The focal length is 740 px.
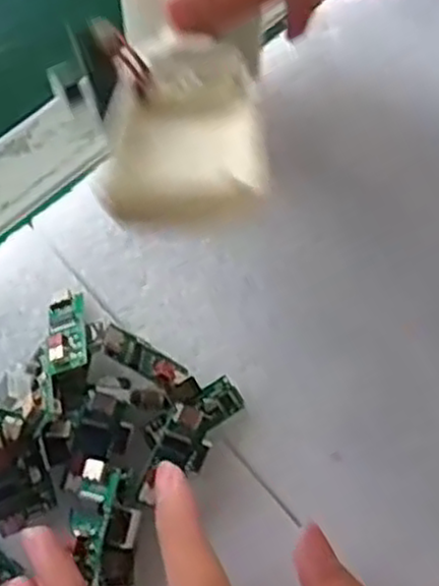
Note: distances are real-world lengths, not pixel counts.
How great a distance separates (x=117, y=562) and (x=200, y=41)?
0.183 meters

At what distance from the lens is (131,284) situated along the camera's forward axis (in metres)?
0.299

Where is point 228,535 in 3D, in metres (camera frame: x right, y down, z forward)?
(0.003, 0.088, 0.274)

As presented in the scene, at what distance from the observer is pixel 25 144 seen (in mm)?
354

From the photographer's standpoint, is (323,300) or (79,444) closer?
(79,444)

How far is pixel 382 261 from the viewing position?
316mm

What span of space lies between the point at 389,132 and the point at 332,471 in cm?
15.2

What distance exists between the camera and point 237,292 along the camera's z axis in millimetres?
300

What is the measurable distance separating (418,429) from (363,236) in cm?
8.3

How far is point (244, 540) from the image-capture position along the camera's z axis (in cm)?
27.4

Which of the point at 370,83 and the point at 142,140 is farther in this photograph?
the point at 370,83

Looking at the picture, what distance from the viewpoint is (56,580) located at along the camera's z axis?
238 millimetres

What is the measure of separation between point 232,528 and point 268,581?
2.2cm

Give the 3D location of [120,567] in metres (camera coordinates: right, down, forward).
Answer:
(-0.034, 0.094, 0.260)

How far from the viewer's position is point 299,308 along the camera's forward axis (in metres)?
0.303

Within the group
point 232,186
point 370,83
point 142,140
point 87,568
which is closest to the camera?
point 232,186

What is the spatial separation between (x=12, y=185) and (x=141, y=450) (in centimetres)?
14.8

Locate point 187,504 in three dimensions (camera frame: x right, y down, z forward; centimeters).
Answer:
(-1.0, 6.6, 23.7)

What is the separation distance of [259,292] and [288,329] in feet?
0.061

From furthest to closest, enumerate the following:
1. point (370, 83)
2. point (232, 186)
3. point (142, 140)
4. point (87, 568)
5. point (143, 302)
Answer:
point (370, 83)
point (143, 302)
point (87, 568)
point (142, 140)
point (232, 186)

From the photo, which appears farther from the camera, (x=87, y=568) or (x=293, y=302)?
(x=293, y=302)

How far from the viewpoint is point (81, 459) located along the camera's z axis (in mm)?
267

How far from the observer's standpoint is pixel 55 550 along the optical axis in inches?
9.56
